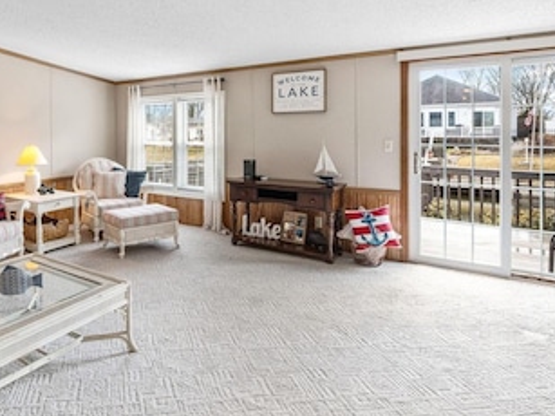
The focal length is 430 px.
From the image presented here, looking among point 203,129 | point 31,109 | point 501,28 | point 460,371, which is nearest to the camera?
point 460,371

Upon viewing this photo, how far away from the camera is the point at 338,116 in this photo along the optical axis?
4.67 metres

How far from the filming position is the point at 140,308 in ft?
10.1

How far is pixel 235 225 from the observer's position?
4.88 metres

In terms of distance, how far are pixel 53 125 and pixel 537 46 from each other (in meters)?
4.97

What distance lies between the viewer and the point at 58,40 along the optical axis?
12.4ft

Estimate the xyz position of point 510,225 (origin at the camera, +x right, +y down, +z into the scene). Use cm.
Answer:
(188, 8, 431)

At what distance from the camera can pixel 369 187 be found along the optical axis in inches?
185

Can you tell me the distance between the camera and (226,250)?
15.4ft

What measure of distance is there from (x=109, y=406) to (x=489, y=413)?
172 cm

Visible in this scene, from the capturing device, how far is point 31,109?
4534 mm

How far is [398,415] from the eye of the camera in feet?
7.51

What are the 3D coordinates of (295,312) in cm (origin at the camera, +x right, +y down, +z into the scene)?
(7, 70, 329)

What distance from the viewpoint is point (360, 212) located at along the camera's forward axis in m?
4.58

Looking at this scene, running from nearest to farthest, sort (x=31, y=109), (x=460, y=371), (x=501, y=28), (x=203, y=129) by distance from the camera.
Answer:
1. (x=460, y=371)
2. (x=501, y=28)
3. (x=31, y=109)
4. (x=203, y=129)

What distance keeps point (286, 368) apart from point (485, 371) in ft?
3.40

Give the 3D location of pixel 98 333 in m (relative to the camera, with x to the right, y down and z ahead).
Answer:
(-1.13, 0.78, 2.62)

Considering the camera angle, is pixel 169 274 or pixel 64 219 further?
pixel 64 219

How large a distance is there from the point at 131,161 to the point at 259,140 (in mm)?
1912

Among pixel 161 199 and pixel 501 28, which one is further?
pixel 161 199

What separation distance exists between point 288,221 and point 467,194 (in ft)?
5.45

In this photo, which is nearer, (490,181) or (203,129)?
(490,181)

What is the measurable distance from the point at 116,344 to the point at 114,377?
1.10 ft
